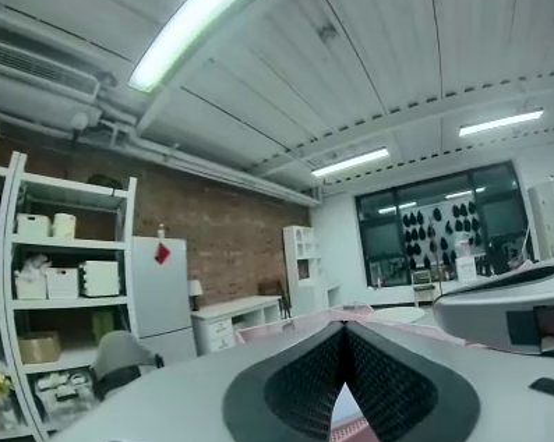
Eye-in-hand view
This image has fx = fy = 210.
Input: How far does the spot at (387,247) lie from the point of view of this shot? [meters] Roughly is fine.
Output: Relative to the camera, the spot at (387,247) sits at a depth of 4.1 m.
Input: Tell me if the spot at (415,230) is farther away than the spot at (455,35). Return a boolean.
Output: True
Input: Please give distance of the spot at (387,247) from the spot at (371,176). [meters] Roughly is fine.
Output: The straight-line distance between the spot at (387,247) and the spot at (371,176) is 1.6 m.
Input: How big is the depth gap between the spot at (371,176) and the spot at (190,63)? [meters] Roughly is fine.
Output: Depth-wise, the spot at (371,176) exceeds the spot at (190,63) by 2.8 m.
